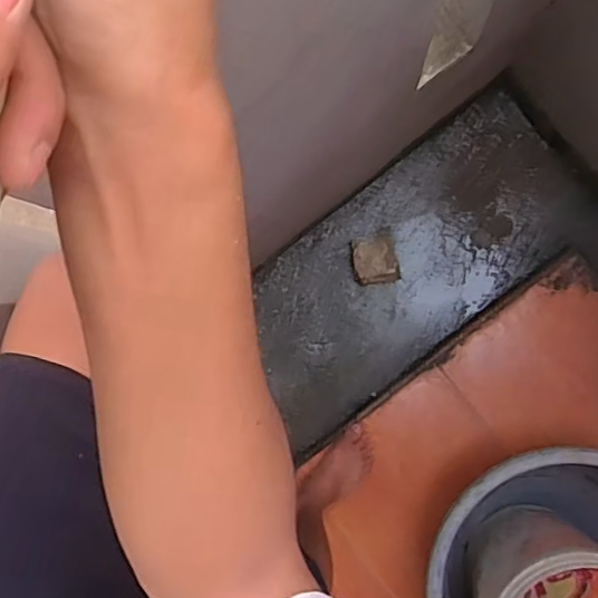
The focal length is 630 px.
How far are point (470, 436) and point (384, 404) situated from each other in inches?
8.14

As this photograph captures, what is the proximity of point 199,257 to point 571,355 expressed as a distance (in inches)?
53.74

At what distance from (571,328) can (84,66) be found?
1.441 metres

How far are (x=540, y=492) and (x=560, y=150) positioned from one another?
31.06 inches

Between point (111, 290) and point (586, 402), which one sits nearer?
point (111, 290)

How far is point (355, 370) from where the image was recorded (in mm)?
1466

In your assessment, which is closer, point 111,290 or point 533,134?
point 111,290

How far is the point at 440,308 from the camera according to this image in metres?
1.461

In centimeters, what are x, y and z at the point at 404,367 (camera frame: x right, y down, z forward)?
(24.7, 16.0, 146.9)

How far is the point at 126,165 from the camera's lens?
16.8cm

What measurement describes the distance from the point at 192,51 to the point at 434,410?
1393mm

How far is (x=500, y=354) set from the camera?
1427mm

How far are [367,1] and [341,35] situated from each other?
36mm

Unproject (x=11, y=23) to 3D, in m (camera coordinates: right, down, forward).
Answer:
(-0.053, -0.051, 0.117)

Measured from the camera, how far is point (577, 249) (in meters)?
1.491

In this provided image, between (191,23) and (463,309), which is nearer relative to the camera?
(191,23)

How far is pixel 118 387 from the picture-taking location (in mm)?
235

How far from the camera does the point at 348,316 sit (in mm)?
1474

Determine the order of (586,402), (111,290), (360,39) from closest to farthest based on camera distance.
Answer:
1. (111,290)
2. (360,39)
3. (586,402)

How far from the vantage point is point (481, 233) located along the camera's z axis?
1451 mm

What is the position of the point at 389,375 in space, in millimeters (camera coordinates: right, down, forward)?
(212, 178, 1465)

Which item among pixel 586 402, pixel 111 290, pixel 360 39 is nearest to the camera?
pixel 111 290

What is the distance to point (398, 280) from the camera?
1472mm
